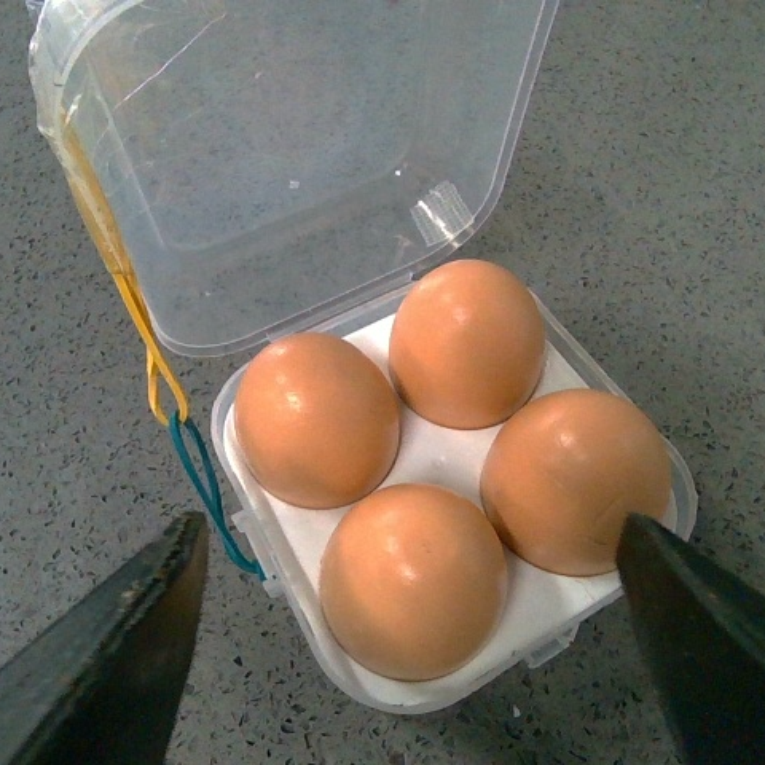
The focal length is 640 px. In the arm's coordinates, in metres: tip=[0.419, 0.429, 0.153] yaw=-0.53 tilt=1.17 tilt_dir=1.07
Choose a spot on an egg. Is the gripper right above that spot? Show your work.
Egg: pixel (413, 582)
Spot straight below the gripper: (397, 601)
Error right in the picture ~ 0.004 m
Error up in the picture ~ 0.003 m
Picture right, in the arm's axes = (cos(yaw), sin(yaw)) = (cos(-0.53), sin(-0.53)) = (0.863, -0.506)
Picture up, in the arm's axes = (-sin(yaw), cos(yaw)) = (0.506, 0.863)
Move = error right * picture right + error up * picture up = 0.004 * (0.863, -0.506) + 0.003 * (0.506, 0.863) = (0.005, 0.001) m
New position = tip + move = (0.419, 0.429) + (0.005, 0.001) = (0.424, 0.430) m
Length of the move = sqrt(0.005**2 + 0.001**2) = 0.005 m
Lined up (within 0.02 m)? 0.005 < 0.02, so yes
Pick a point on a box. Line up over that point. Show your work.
Box: pixel (542, 630)
Spot straight below the gripper: (397, 601)
Error right in the picture ~ 0.033 m
Error up in the picture ~ 0.001 m
Picture right, in the arm's axes = (cos(yaw), sin(yaw)) = (cos(-0.53), sin(-0.53)) = (0.863, -0.506)
Picture up, in the arm's axes = (-sin(yaw), cos(yaw)) = (0.506, 0.863)
Move = error right * picture right + error up * picture up = 0.033 * (0.863, -0.506) + 0.001 * (0.506, 0.863) = (0.029, -0.016) m
New position = tip + move = (0.419, 0.429) + (0.029, -0.016) = (0.448, 0.413) m
Length of the move = sqrt(0.029**2 + (-0.016)**2) = 0.033 m
Lined up before moving (within 0.02 m)? 0.033 >= 0.02, so no
